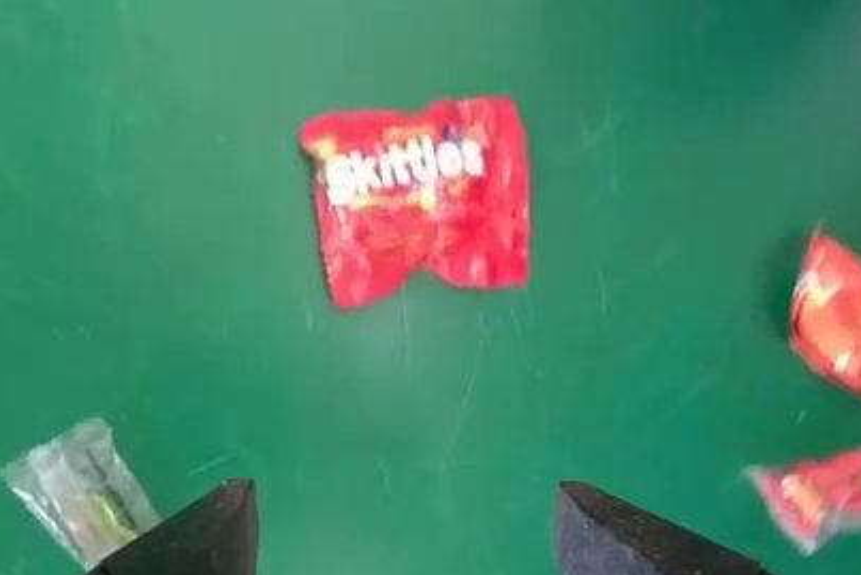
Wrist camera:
[request] If this photo were mirrored left-to-right, would the red candy packet near [844, 492] then appear to the left of the red candy wrapper near [421, 176]?
a: no
b: yes
[reply] b
[request] Suppose an object were set at the exact midpoint of the red candy packet near [844, 492] and the red candy wrapper near [421, 176]. Would it show up left of the red candy packet near [844, 492] in the image?
a: no
b: yes
[reply] b
